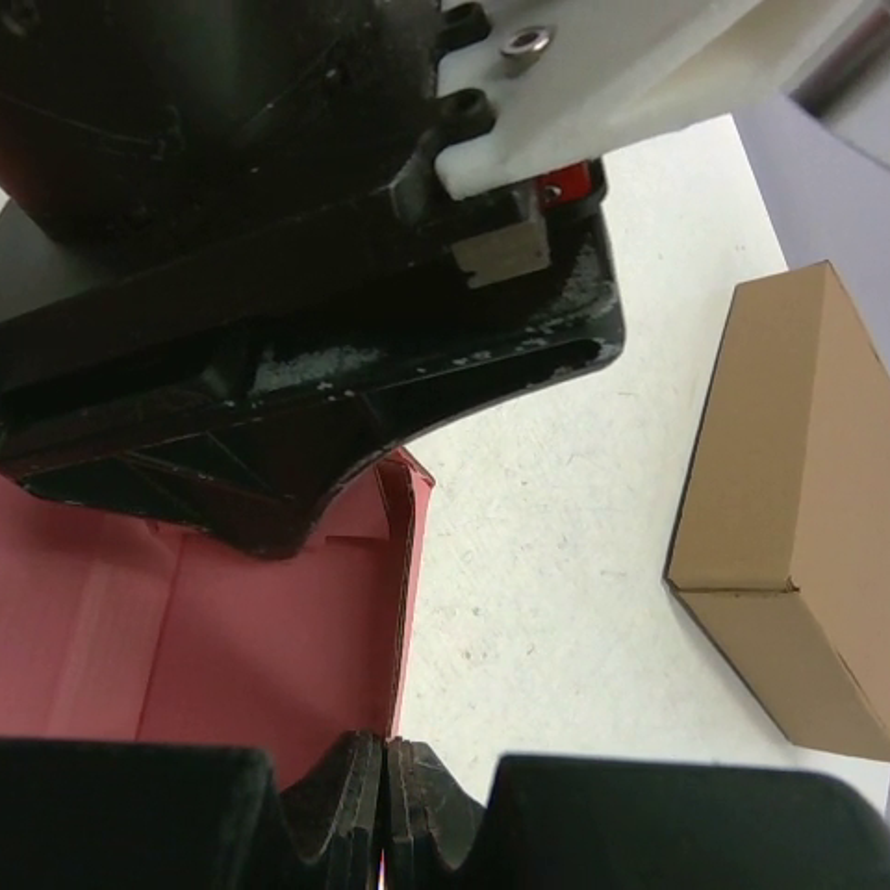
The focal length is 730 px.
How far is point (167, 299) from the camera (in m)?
0.09
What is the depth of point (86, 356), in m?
0.10
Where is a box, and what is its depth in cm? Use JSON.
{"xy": [788, 551], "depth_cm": 33.2}
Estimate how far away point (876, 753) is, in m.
0.41
